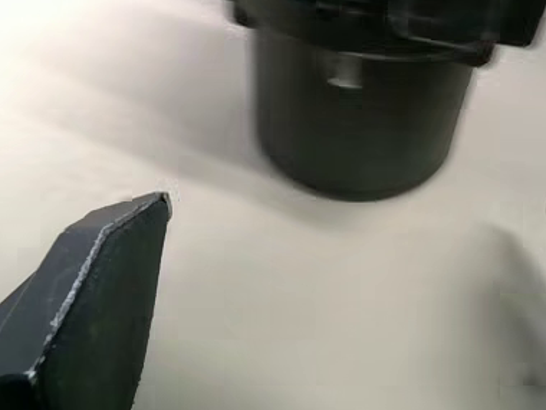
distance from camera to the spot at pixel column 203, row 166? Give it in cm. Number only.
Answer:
12.9
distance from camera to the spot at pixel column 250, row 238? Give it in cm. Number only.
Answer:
11.5
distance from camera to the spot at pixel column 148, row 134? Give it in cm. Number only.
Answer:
13.5
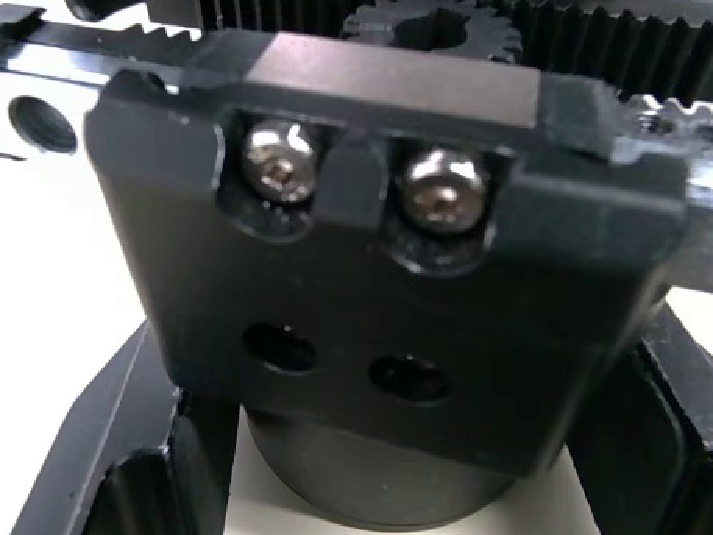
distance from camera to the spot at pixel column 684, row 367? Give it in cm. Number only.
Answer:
6.5
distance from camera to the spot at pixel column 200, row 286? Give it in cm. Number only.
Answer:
4.9
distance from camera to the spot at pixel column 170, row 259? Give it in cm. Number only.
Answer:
4.8
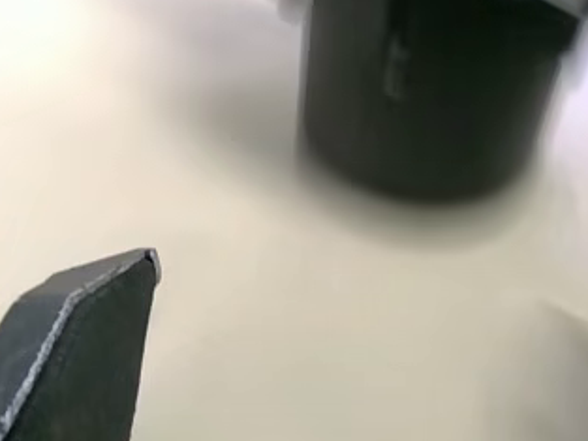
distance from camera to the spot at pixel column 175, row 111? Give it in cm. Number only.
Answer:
16.0
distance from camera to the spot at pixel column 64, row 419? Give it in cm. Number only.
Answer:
7.1
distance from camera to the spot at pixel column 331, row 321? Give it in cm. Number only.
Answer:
11.8
